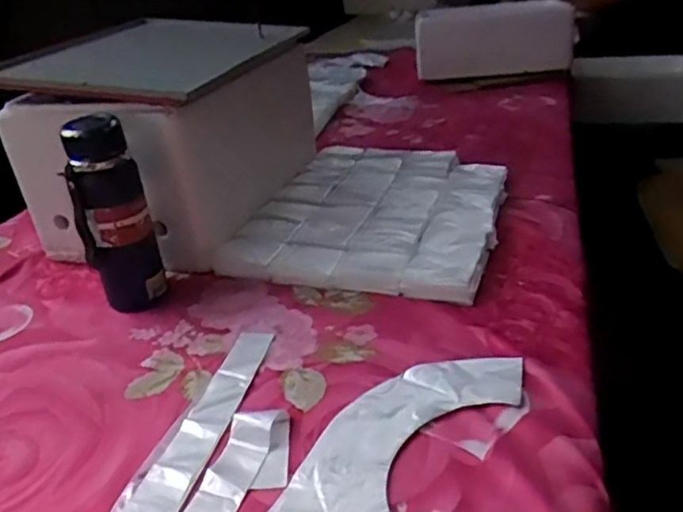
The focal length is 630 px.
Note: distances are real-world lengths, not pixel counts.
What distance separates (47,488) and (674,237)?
1.197 m

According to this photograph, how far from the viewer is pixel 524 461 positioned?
0.540 m

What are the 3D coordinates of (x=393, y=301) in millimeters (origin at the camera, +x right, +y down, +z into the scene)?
(62, 54, 755)

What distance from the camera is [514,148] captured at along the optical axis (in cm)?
114.8

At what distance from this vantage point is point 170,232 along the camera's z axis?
2.676 ft

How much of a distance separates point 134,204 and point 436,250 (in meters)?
0.366

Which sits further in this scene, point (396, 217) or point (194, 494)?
point (396, 217)

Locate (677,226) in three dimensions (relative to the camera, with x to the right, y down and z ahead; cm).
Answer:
(66.8, -5.9, 125.5)

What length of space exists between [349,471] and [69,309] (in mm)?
457

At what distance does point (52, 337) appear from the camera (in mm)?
757

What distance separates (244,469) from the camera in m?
0.555

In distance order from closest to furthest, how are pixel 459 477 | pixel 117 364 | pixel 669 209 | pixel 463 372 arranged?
pixel 459 477 → pixel 463 372 → pixel 117 364 → pixel 669 209

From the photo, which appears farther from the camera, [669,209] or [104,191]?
[669,209]

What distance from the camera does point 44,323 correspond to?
77.9 cm

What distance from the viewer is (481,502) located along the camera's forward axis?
510 millimetres

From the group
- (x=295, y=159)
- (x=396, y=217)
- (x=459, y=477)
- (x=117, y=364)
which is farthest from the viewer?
(x=295, y=159)

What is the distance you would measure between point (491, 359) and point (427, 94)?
82.9 cm

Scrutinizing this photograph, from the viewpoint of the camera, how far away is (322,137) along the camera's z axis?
1.298m

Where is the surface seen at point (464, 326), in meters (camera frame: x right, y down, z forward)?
(0.136, 0.078, 0.700)

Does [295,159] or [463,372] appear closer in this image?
[463,372]

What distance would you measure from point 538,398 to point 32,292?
65.6cm

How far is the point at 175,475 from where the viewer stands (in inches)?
21.67

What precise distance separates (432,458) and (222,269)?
389mm
